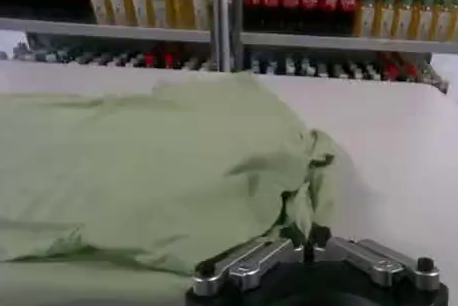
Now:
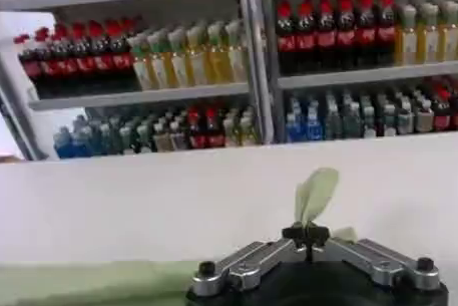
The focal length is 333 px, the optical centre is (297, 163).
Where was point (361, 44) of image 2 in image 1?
[323, 11]
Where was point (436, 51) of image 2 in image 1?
[390, 29]
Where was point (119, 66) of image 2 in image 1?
out of view
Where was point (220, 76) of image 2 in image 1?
[182, 21]
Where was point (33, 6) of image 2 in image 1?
out of view
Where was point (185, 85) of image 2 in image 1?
[144, 25]
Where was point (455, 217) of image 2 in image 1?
[372, 132]
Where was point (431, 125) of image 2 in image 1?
hidden
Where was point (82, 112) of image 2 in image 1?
[24, 40]
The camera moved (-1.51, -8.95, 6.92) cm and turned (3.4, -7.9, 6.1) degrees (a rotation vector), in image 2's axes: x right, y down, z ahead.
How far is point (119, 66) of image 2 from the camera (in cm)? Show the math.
In image 1: out of view, so can't triangulate
Estimated depth ≈ 123.4 cm
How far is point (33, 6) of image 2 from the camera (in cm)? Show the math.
In image 1: out of view, so can't triangulate
Estimated depth ≈ 115.0 cm
